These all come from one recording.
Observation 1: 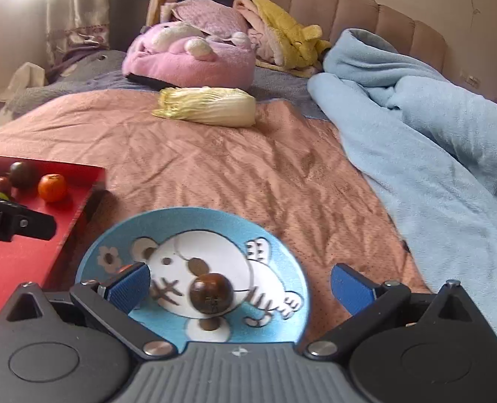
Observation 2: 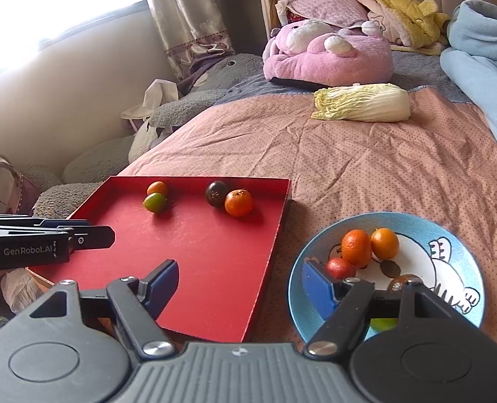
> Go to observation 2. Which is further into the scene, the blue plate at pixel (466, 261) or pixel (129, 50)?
pixel (129, 50)
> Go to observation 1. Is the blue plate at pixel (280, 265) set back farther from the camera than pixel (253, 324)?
yes
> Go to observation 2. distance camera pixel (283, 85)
about 28.9 inches
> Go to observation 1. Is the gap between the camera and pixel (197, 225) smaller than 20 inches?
yes
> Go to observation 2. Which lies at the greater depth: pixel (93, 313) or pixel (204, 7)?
pixel (204, 7)
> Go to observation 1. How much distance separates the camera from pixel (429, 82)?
about 17.4 inches
